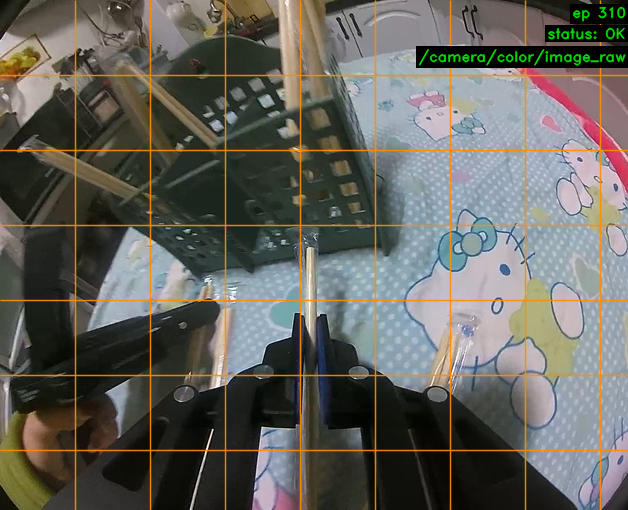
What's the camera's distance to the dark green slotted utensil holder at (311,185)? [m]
Around 0.128 metres
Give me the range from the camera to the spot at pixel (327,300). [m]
Around 0.159 metres
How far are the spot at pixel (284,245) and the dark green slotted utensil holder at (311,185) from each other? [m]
Around 0.059 metres
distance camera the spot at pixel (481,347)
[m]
Around 0.106 metres
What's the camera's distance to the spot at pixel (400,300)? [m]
Around 0.140 metres
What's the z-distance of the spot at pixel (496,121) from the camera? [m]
Around 0.181 metres
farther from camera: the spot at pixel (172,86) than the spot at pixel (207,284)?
No
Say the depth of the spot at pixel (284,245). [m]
Around 0.175 metres
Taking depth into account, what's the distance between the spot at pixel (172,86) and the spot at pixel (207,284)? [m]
Around 0.171 metres
